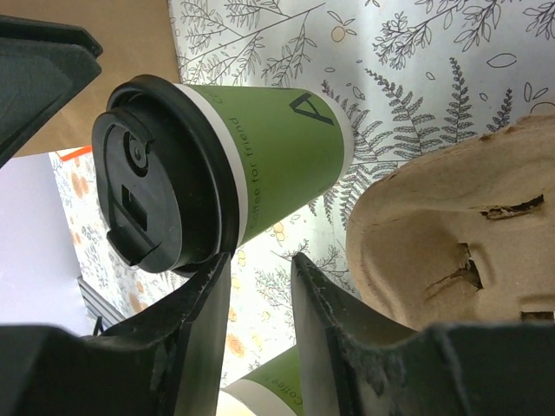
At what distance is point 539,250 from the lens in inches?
5.78

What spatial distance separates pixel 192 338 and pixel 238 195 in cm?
7.8

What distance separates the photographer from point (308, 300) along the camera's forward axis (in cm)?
9.4

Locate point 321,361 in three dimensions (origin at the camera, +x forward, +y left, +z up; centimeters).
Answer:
(7.1, -0.8, -2.9)

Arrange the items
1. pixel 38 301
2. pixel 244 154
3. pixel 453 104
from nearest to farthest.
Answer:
pixel 244 154 → pixel 453 104 → pixel 38 301

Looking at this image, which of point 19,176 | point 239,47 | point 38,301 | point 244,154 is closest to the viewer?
point 244,154

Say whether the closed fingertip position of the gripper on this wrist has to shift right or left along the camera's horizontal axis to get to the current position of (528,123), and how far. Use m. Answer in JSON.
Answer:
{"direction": "right", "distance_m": 0.080}

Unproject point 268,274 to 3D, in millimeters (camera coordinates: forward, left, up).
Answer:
(314, 8, -55)

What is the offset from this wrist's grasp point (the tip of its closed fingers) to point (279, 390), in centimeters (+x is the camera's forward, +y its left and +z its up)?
(3.3, -0.8, -6.9)

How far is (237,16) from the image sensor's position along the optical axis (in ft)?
0.829

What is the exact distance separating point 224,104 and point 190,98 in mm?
15

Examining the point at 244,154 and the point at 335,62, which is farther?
the point at 335,62

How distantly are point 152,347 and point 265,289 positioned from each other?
28.0cm

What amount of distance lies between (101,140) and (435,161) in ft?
0.434

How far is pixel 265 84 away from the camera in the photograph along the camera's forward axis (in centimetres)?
25.3

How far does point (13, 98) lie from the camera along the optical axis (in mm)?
140

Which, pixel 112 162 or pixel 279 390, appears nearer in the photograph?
pixel 112 162

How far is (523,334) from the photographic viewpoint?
0.033m

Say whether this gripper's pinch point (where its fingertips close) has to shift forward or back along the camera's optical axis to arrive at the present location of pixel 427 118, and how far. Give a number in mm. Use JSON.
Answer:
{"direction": "forward", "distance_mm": 38}

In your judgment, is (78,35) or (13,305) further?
(13,305)

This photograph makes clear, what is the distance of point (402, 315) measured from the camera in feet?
0.498

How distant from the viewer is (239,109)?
15.4 centimetres

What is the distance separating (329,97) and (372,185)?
94 mm

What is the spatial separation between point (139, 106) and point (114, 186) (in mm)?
44

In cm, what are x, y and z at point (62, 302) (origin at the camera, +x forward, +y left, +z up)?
(77.3, 46.0, -20.0)

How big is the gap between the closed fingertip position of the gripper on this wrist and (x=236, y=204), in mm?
24

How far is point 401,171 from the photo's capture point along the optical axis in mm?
134
